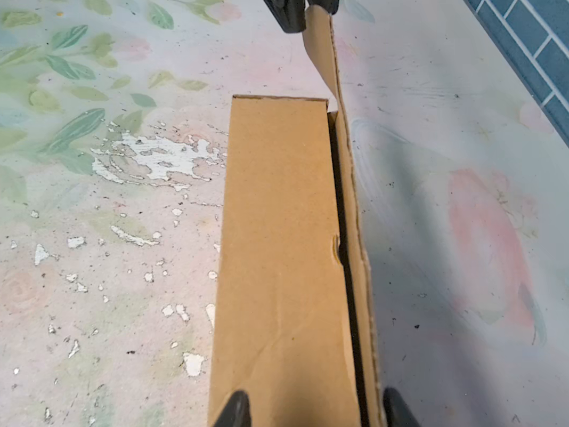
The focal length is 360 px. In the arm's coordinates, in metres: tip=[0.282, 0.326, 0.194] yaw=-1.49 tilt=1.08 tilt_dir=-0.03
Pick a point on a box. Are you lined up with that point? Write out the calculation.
Box: pixel (295, 328)
Where the gripper would land, going straight down: (288, 419)
Gap right in the picture ≈ 0.002 m
Gap up in the picture ≈ 0.027 m
Picture right, in the arm's axes = (cos(yaw), sin(yaw)) = (cos(-1.49), sin(-1.49)) = (0.081, -0.997)
Picture up, in the arm's axes = (-sin(yaw), cos(yaw)) = (0.997, 0.081)
Move = gap right * picture right + gap up * picture up = 0.002 * (0.081, -0.997) + 0.027 * (0.997, 0.081) = (0.027, 0.000) m
Goal = tip + move = (0.282, 0.326) + (0.027, 0.000) = (0.309, 0.326) m
Distance to move = sqrt(0.027^2 + 0.000^2) = 0.027 m
Lined up (within 0.02 m)? 0.027 >= 0.02, so no
